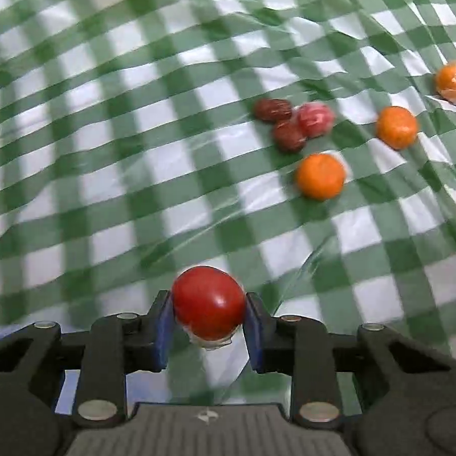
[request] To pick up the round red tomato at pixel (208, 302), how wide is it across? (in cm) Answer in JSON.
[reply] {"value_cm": 2.8}
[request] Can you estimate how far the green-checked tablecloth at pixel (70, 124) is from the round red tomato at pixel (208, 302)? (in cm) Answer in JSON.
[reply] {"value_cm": 27.5}
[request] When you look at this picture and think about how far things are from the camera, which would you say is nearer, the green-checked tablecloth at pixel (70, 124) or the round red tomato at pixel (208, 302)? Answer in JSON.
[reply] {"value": "round red tomato"}
